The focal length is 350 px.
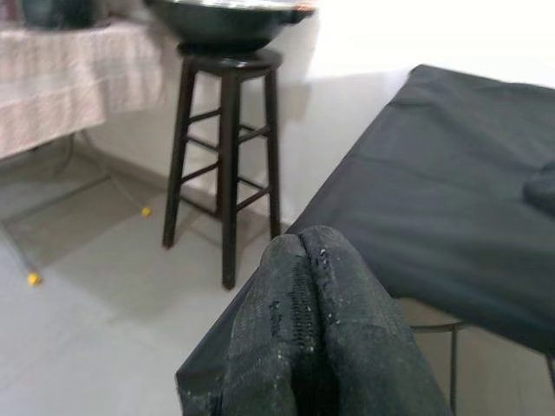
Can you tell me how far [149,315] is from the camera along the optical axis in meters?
0.92

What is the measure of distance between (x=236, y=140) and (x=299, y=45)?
32.5 cm

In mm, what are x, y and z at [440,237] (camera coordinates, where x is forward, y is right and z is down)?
(257, 116, 21)

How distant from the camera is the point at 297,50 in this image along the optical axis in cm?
96.6

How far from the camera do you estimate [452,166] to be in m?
0.34

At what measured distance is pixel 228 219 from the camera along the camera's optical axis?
0.97 m

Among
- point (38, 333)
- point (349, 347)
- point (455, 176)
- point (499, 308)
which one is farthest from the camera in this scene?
point (38, 333)

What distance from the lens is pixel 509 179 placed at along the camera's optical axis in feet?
1.08

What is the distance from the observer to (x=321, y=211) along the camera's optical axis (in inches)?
11.19

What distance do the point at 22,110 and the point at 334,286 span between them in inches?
32.31

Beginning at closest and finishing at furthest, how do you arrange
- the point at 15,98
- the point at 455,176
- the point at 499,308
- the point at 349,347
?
the point at 349,347
the point at 499,308
the point at 455,176
the point at 15,98

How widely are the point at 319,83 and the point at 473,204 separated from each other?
77.3 centimetres

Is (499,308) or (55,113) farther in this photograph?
(55,113)

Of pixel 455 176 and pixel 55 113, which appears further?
pixel 55 113

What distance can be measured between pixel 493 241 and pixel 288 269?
0.793 feet

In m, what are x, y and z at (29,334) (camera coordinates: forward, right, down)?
(0.856, -0.612, 0.306)

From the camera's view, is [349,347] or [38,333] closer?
[349,347]

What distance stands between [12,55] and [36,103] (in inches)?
3.58

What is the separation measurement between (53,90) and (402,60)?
0.80 meters

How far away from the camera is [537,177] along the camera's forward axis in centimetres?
33.4

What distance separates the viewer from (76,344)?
2.767ft

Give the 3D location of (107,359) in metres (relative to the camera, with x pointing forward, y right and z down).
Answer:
(0.825, -0.408, 0.354)

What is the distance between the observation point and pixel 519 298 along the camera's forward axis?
0.22 meters
